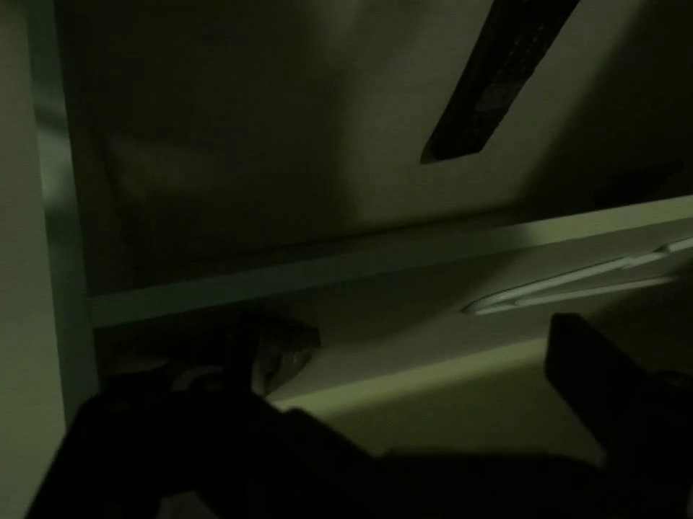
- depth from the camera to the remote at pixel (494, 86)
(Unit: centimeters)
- Looks like 44.4 cm.
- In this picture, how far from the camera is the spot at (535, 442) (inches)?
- 25.4 in.
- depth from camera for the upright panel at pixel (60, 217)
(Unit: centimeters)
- Approximately 21.8 cm.
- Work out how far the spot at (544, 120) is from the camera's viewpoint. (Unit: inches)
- I'd estimate 22.1 in.
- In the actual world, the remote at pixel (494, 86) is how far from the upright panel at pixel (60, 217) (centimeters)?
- Approximately 35.3 cm.
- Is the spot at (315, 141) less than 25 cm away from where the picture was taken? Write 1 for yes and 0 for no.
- 0
